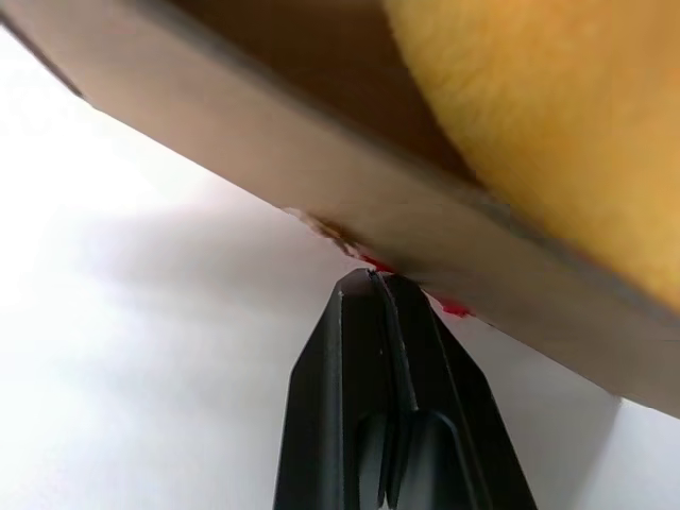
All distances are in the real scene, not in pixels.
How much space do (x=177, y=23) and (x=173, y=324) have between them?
69mm

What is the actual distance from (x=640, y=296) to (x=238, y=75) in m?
0.074

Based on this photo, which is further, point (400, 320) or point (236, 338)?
point (236, 338)

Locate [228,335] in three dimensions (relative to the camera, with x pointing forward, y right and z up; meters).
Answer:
(0.103, -0.027, -0.019)

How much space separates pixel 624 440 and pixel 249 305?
0.110m

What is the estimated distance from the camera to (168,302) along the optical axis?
105 millimetres

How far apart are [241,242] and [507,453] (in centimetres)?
7.8

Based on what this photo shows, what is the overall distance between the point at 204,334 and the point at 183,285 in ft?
0.046

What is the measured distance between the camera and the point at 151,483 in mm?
90

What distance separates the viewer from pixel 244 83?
0.213 ft

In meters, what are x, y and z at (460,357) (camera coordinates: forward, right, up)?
(0.067, 0.019, -0.016)

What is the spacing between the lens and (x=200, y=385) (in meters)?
0.098

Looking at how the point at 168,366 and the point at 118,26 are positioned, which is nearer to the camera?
the point at 118,26

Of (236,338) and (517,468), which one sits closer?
(517,468)

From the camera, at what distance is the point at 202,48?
0.061 meters

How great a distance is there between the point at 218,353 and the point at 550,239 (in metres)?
0.077

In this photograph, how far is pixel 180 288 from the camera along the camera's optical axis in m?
0.106

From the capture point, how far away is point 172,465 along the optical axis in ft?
0.301

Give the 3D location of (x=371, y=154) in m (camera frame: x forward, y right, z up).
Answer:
(0.066, 0.005, 0.016)

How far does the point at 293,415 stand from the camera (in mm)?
58

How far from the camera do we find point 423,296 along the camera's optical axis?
7.7cm
